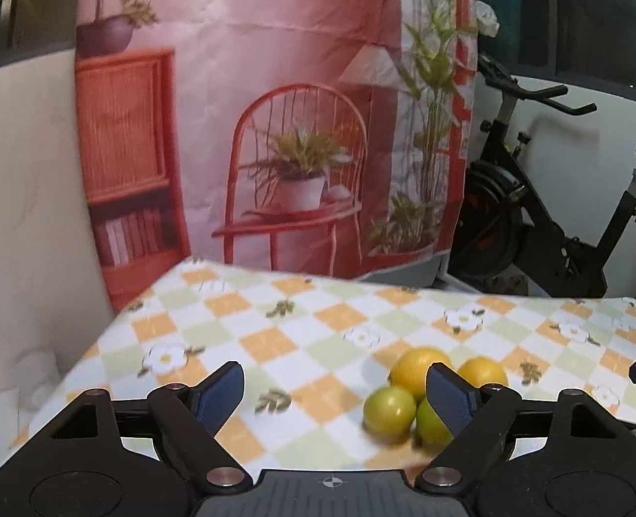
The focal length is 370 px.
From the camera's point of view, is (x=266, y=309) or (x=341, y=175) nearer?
(x=266, y=309)

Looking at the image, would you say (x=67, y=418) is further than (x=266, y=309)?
No

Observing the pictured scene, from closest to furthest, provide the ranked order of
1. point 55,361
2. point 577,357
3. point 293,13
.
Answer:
point 577,357 → point 293,13 → point 55,361

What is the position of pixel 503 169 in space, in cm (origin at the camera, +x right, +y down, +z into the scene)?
(71.0, -35.4, 126.4)

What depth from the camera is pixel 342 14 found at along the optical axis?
0.805m

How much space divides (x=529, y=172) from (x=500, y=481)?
1.690 m

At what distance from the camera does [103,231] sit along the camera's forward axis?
0.691 meters

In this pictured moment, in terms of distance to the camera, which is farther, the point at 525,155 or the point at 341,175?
the point at 525,155

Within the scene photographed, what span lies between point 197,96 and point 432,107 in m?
0.760

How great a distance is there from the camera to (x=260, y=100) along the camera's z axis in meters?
0.793

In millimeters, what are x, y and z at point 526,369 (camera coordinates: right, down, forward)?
(252, 132, 378)

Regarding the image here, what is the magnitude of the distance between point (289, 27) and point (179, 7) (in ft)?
0.884

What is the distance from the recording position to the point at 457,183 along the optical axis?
51.21 inches

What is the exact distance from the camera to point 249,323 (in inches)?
18.30

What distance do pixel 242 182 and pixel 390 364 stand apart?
0.606 meters

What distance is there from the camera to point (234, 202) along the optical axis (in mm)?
862

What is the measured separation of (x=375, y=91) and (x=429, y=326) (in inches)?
29.50

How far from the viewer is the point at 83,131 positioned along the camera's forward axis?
1.962 feet

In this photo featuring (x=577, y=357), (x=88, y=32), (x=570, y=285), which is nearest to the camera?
(x=577, y=357)

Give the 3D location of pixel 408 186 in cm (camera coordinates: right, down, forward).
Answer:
(29.7, -24.0, 117.5)

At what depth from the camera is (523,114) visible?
1366mm

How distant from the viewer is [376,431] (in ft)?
0.971

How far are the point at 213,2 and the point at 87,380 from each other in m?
0.750
